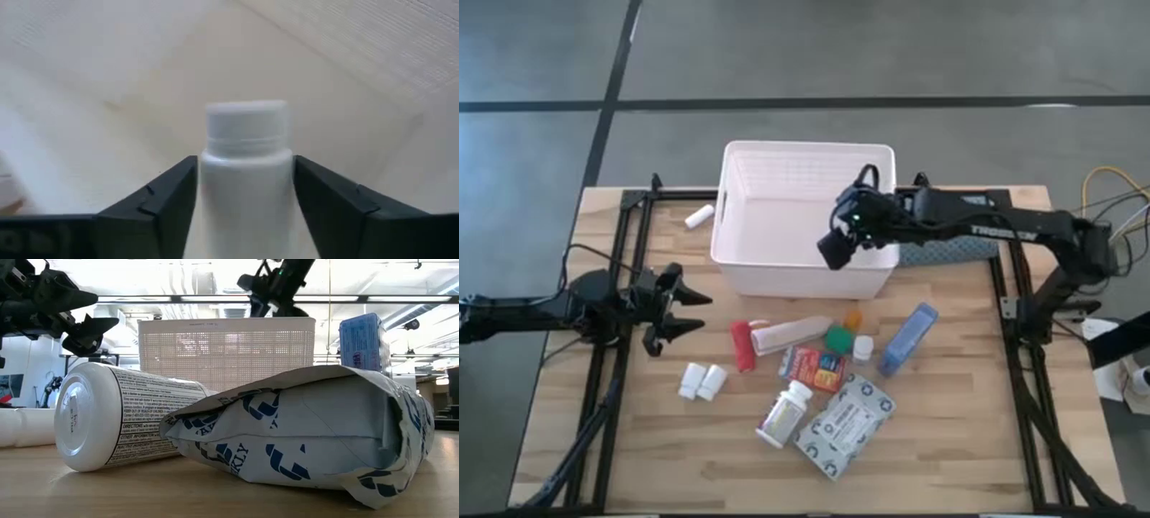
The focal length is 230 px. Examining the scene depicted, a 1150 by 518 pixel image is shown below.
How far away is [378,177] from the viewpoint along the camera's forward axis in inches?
10.82

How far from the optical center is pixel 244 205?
3.96 inches

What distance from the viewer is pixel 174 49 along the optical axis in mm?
369

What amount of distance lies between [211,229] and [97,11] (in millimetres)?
272

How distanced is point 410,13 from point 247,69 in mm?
195

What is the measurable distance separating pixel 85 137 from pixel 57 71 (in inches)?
4.54

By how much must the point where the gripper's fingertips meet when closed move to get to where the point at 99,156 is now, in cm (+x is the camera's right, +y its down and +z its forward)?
(-11.5, 0.3, 7.8)

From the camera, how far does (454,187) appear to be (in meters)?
0.161

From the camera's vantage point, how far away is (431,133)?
0.250 m

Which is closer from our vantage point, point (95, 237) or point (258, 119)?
point (95, 237)

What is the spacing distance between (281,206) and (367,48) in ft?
0.856

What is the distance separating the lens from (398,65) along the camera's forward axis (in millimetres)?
265

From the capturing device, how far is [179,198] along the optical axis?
0.246ft

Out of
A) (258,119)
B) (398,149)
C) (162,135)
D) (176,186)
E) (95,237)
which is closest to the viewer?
(95,237)

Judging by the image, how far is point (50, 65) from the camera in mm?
249

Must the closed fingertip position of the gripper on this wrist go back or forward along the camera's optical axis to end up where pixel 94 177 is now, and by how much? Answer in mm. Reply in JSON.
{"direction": "forward", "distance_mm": 46}

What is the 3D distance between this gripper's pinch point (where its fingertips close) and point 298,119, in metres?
0.225

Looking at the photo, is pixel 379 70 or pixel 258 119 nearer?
pixel 258 119

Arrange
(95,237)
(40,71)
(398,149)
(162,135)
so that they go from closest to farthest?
(95,237) < (40,71) < (398,149) < (162,135)

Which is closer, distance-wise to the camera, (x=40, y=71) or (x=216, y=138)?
(x=216, y=138)

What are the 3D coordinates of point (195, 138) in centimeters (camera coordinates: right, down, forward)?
(-4.6, 1.2, 32.8)

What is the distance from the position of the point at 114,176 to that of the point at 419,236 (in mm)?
182

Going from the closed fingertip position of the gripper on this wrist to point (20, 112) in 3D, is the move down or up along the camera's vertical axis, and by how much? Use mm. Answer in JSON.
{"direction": "up", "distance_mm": 30}

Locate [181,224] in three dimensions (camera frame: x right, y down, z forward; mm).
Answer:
(-16, 32, 80)

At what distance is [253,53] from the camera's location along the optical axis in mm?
352

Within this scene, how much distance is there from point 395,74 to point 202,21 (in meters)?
0.283

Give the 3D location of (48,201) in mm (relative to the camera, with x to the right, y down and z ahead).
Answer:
(-84, 33, 108)
